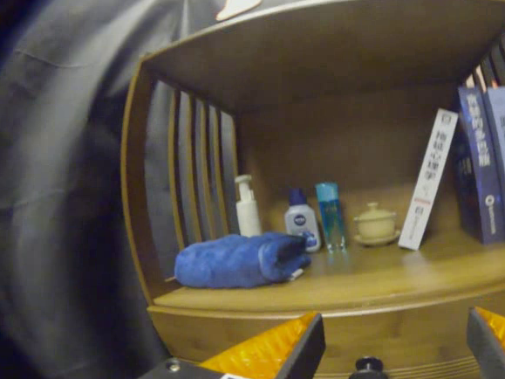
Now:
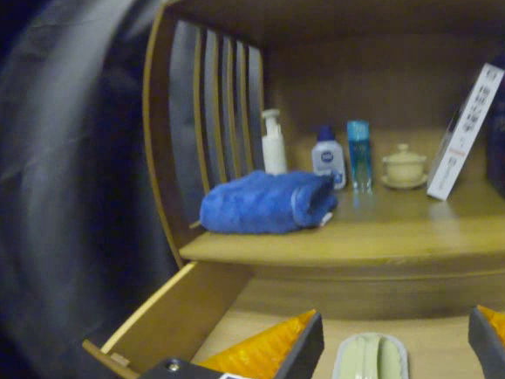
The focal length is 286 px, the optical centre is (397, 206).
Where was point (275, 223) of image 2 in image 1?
[244, 277]
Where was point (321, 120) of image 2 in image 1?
[292, 185]
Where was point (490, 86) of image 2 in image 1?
[446, 130]
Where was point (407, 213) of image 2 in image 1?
[380, 265]
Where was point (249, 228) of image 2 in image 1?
[221, 282]
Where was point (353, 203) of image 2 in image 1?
[328, 263]
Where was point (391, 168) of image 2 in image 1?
[362, 226]
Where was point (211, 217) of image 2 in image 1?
[184, 272]
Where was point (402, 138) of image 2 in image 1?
[372, 197]
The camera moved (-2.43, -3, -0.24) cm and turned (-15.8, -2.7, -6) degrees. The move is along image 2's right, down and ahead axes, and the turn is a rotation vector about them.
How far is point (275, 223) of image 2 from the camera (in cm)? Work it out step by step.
In image 1: (244, 277)
Lens distortion: too large to triangulate
Estimated depth ≈ 31.9 cm
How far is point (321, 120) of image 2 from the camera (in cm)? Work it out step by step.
In image 1: (292, 185)
Lens distortion: too large to triangulate
Estimated depth ≈ 55.6 cm
